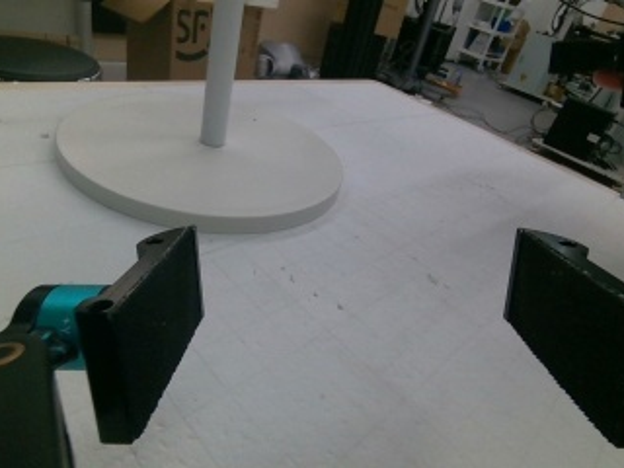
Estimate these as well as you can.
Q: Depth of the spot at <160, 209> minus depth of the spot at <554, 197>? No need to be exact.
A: -22 cm
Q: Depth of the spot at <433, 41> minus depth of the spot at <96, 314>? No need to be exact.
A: 334 cm
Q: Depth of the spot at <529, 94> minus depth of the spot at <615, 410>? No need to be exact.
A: 370 cm
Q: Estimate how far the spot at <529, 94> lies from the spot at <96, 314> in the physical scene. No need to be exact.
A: 438 cm
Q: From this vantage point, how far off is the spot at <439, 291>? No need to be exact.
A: 26 cm
